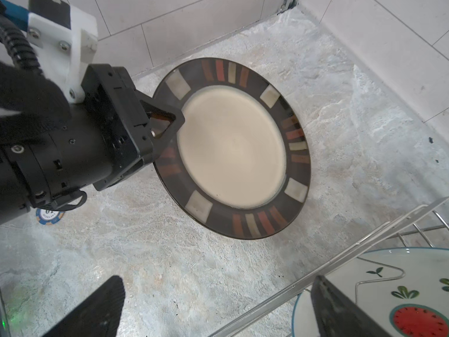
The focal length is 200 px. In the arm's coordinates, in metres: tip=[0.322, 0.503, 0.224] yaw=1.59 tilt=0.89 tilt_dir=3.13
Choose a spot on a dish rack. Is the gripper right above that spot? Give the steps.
Dish rack: at (274, 303)
Going straight down, the gripper lands at: (208, 273)
Error right in the picture ≈ 0.090 m
Error up in the picture ≈ -0.034 m
Picture right, in the arm's axes = (cos(yaw), sin(yaw)) = (cos(1.59), sin(1.59)) = (-0.019, 1.000)
Picture up, in the arm's axes = (-sin(yaw), cos(yaw)) = (-1.000, -0.019)
Move = error right × picture right + error up × picture up = 0.090 × (-0.019, 1.000) + (-0.034) × (-1.000, -0.019) = (0.032, 0.091) m
Target = tip + move = (0.322, 0.503) + (0.032, 0.091) = (0.354, 0.594) m
Distance to move = √(0.032² + 0.091²) = 0.096 m
Lined up (within 0.02 m)? 0.096 ≥ 0.02, so no
